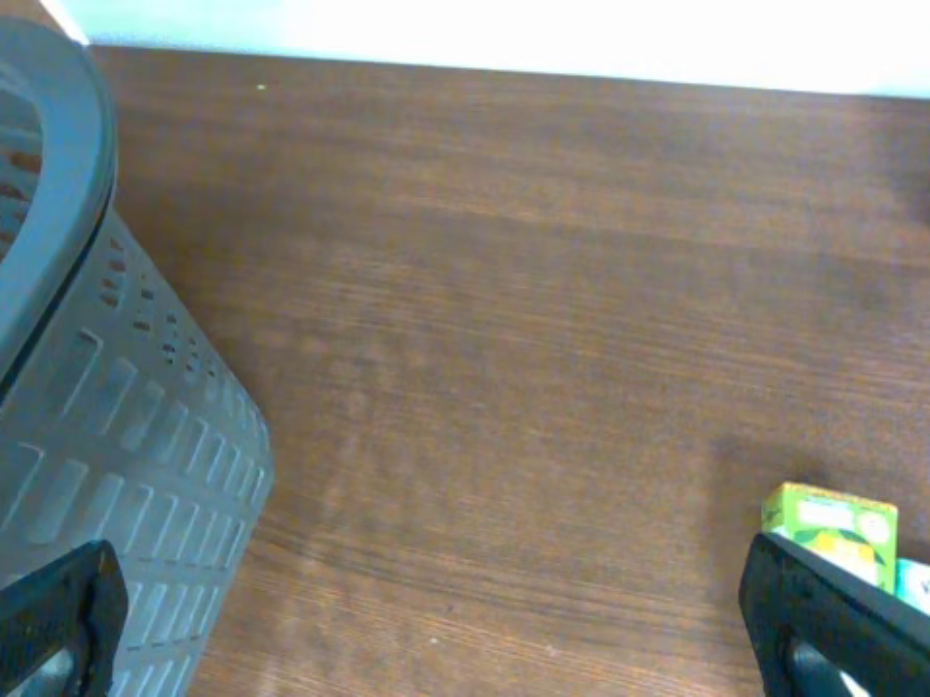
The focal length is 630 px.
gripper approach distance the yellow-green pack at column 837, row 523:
17.7 cm
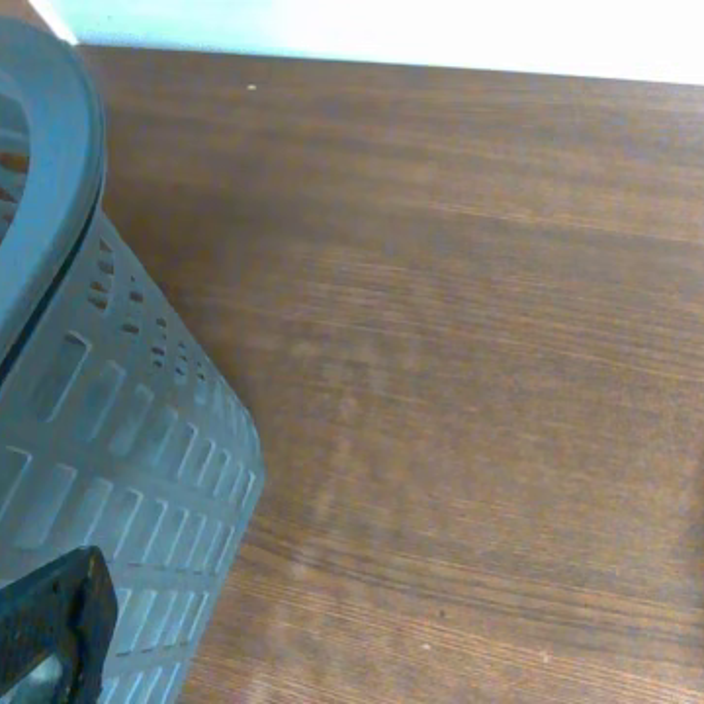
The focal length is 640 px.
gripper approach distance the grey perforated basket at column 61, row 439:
9.1 cm
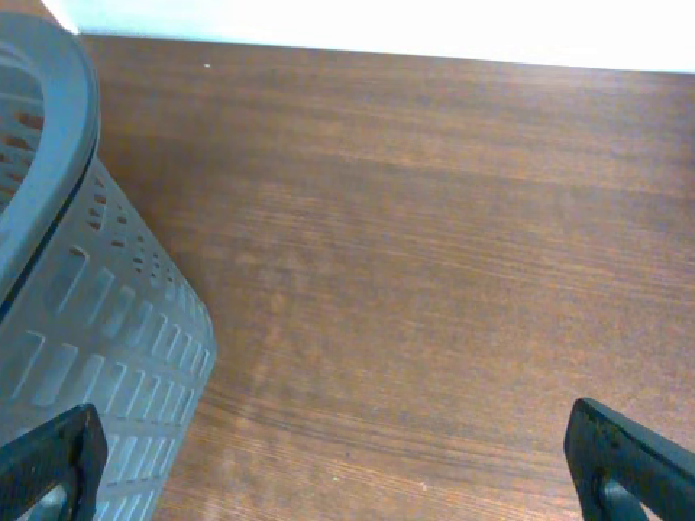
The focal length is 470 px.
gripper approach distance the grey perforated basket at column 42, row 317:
7.8 cm
